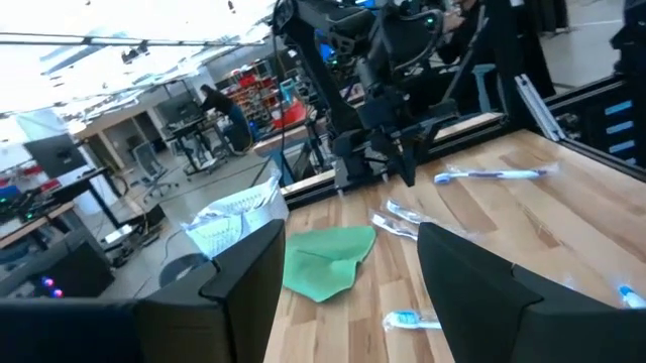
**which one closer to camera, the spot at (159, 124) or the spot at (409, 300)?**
The spot at (409, 300).

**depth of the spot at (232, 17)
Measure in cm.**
488.9 centimeters.

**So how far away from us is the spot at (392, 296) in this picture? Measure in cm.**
40.9 centimeters.

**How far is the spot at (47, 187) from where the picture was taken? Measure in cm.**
323.9 centimeters.

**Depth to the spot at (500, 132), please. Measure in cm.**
69.3 centimeters.

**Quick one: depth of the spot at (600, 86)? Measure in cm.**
67.1 centimeters.

